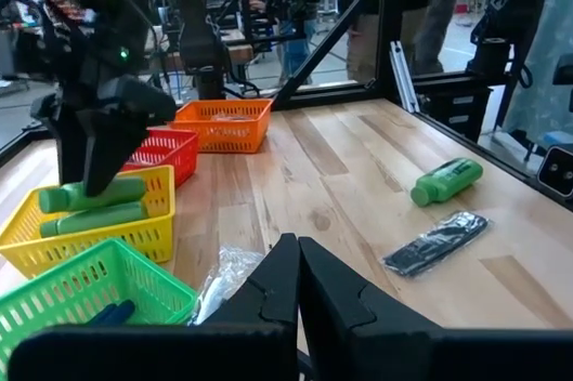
Side to side, the width of the green bottle @ (453, 176) is about 4 centimetres.
The green basket is at a depth of 32 centimetres.
In this image, the depth of the green bottle @ (453, 176) is roughly 44 centimetres.
